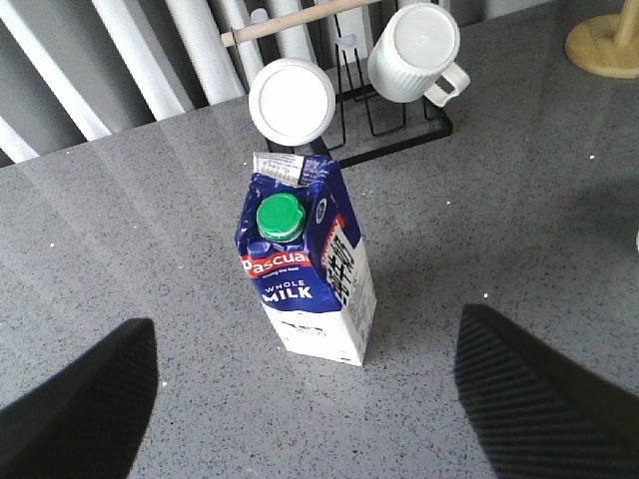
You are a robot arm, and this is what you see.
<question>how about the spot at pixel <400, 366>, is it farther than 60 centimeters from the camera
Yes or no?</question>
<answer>no</answer>
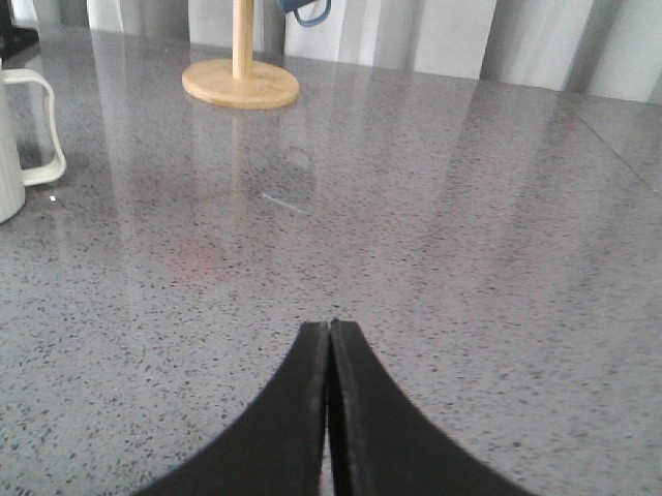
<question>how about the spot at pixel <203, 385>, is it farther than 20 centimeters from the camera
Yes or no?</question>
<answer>yes</answer>
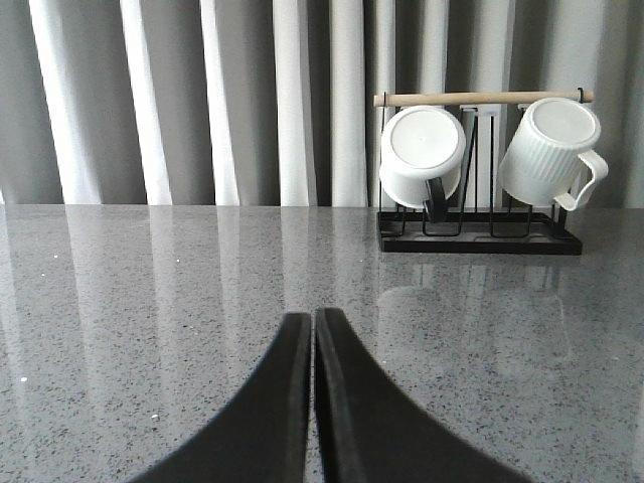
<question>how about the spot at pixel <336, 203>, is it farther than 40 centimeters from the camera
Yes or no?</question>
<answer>yes</answer>
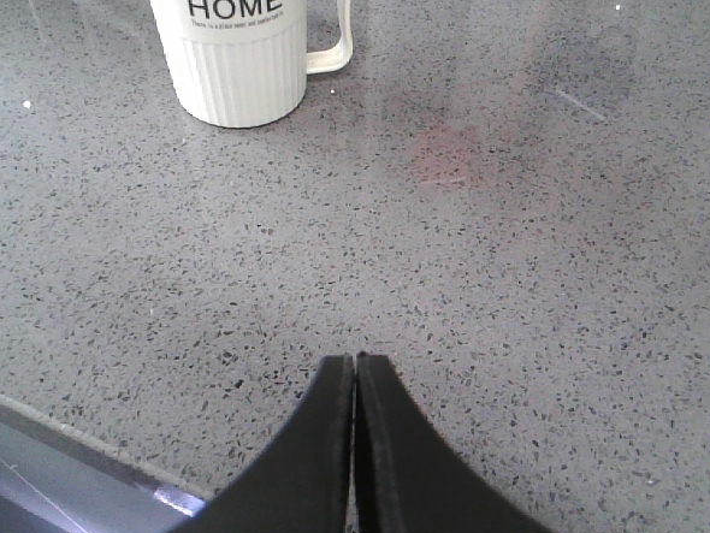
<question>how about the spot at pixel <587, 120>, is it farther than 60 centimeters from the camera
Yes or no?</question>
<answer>no</answer>
